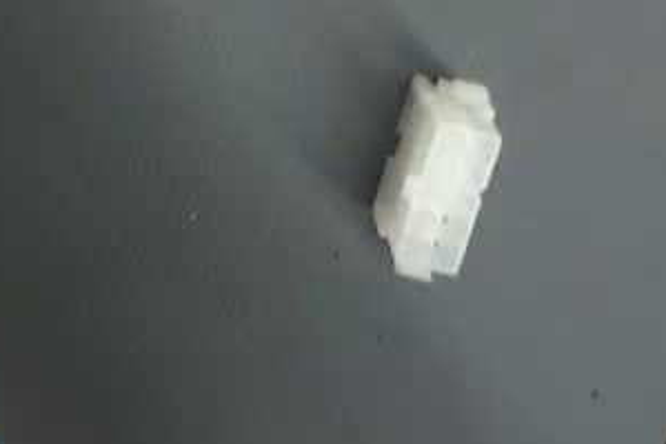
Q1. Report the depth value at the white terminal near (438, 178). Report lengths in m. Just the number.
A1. 0.197

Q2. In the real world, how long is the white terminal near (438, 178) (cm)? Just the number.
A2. 3.0

